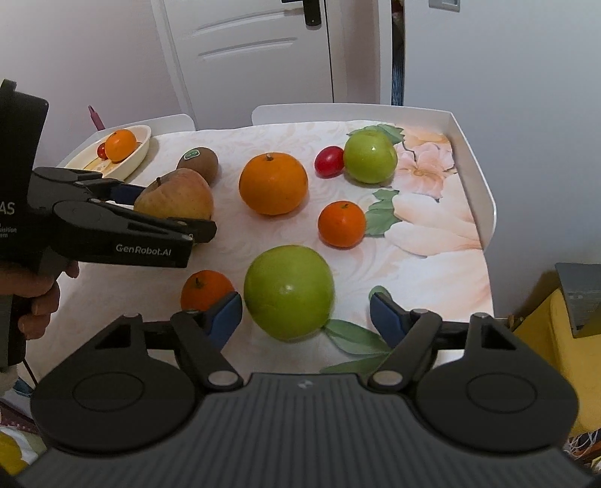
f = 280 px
The picture puts point (199, 159) at a depth of 27.9 centimetres.
By my estimate, point (369, 36) is 90.8 centimetres from the camera.
The camera sees point (192, 222) at a depth of 19.1 centimetres.
Between point (271, 24) and point (416, 397), the one lying at greater depth is point (271, 24).
In camera coordinates, point (134, 29) has a depth of 84.1 centimetres.
By my estimate, point (383, 346) is 15.8 centimetres from the camera.
